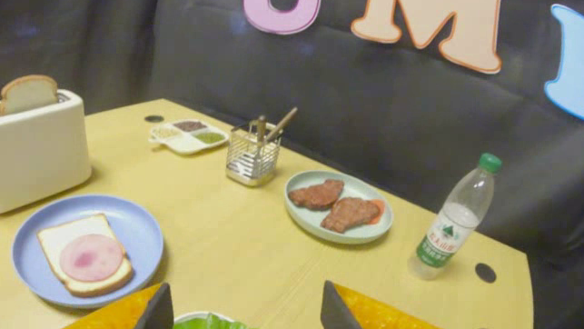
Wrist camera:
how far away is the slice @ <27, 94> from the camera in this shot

292 mm.

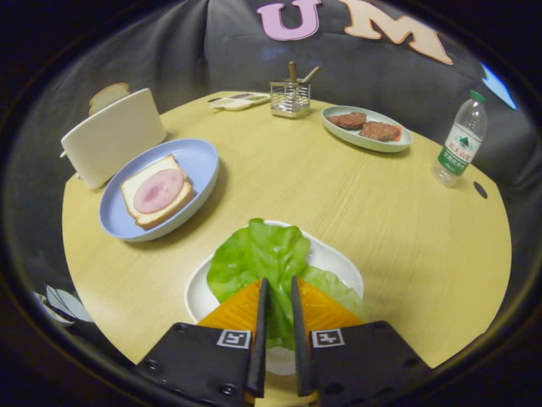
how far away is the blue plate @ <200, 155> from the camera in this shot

286 mm.

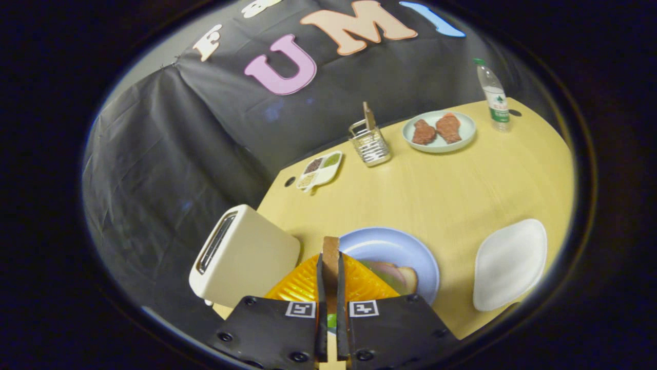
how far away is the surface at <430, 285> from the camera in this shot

148 mm.

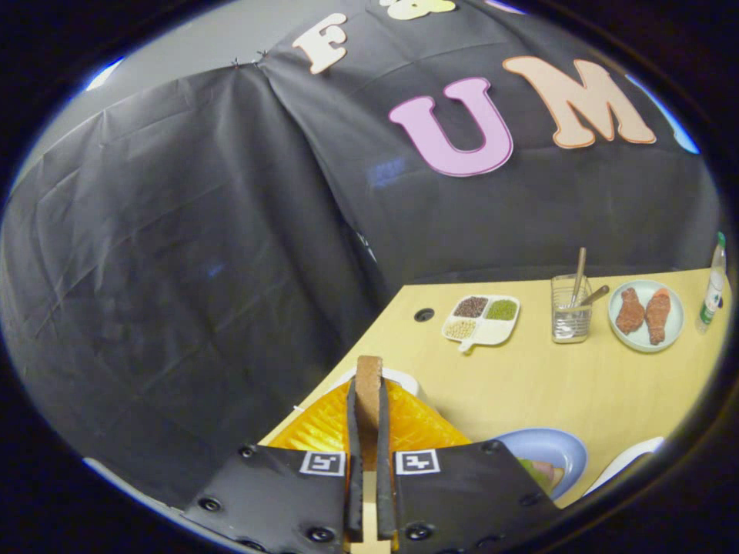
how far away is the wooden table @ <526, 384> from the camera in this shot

321 mm.

